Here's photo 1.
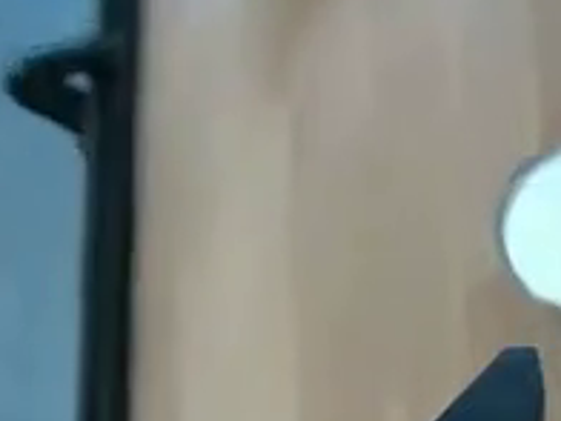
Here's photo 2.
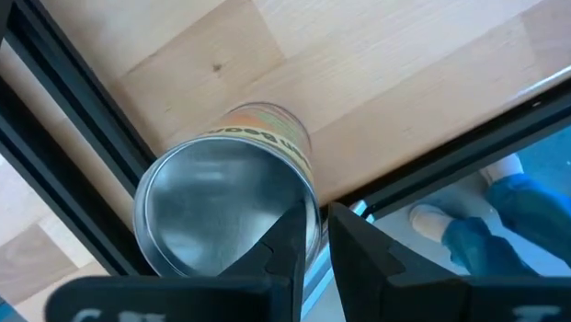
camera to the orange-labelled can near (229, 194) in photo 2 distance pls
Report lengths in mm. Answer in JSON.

{"answer_mm": 116}

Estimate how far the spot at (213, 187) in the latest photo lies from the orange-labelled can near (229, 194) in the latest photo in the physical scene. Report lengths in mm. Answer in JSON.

{"answer_mm": 7}

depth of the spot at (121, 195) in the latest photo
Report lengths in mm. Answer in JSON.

{"answer_mm": 222}

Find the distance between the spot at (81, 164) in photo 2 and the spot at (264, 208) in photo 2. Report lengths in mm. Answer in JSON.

{"answer_mm": 173}

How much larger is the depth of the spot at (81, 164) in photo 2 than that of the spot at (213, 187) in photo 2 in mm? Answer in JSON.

{"answer_mm": 100}

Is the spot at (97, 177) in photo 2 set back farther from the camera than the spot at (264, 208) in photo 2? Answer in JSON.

{"answer": true}

